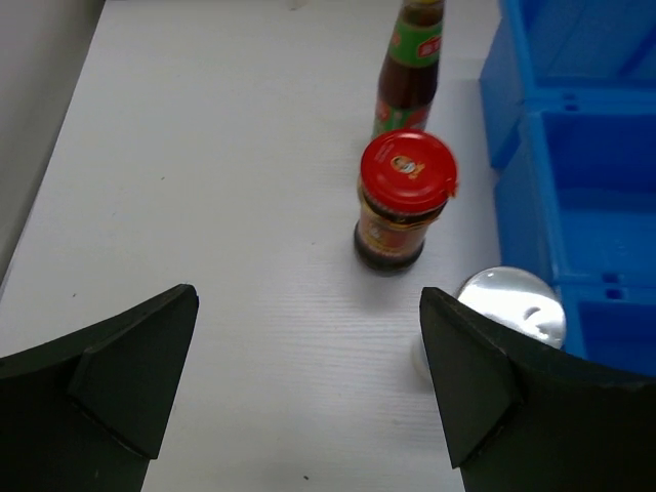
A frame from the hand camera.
can u tell if the slim bottle is left or right of gripper

right

How far are the fingers' ends from the red-lid jar (mm)? Roughly is fine.

151 mm

Please estimate how far the slim bottle lies ahead of the gripper tips along its pointing axis. [mm] Roughly is fine.

234 mm

